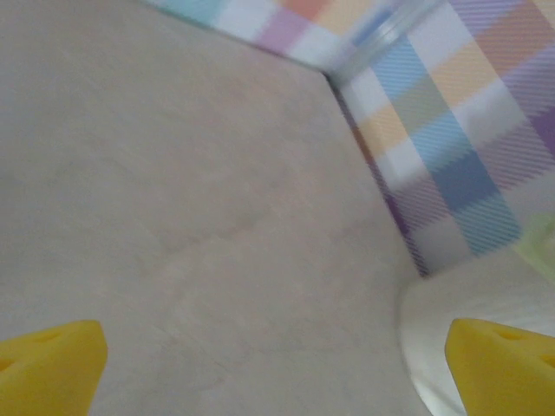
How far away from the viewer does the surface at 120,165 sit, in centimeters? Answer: 32.3
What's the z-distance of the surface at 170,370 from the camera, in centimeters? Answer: 26.9
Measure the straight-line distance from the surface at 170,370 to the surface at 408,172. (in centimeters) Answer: 58.9
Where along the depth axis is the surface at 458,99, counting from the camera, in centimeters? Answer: 61.8
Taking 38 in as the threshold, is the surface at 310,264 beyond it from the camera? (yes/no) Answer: No
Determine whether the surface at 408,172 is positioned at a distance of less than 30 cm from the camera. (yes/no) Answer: No
